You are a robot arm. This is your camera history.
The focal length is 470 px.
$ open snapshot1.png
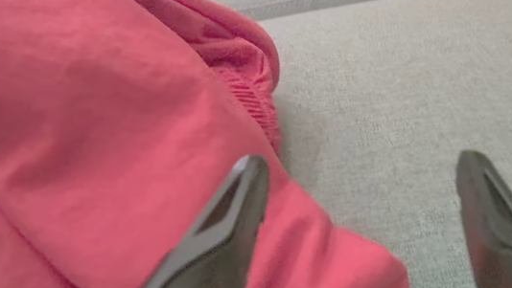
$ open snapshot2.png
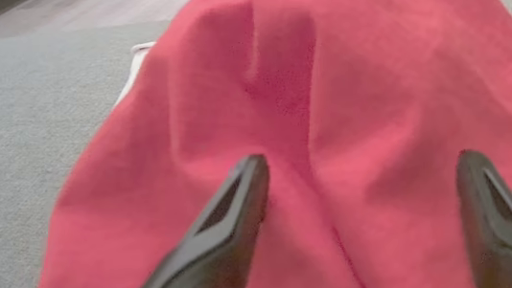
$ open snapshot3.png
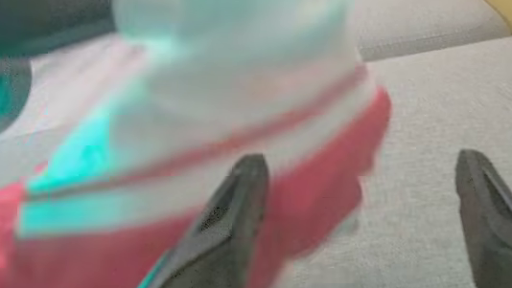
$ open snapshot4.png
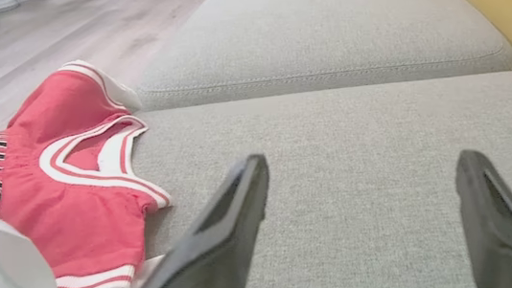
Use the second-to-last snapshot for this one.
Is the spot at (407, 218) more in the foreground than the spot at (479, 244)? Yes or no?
no
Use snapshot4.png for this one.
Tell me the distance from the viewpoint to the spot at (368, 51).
62.2 cm
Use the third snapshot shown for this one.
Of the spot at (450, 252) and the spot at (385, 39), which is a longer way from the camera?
the spot at (385, 39)
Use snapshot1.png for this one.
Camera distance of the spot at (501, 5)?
33.9 cm
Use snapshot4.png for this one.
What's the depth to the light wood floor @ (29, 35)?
259.6 cm
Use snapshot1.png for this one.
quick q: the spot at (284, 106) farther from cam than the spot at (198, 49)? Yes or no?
yes
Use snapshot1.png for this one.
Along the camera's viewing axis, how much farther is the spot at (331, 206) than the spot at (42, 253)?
4.9 cm
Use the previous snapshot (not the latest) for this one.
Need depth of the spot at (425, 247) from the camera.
23.0 cm
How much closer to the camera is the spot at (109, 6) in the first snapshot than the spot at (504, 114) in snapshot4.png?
14.5 cm
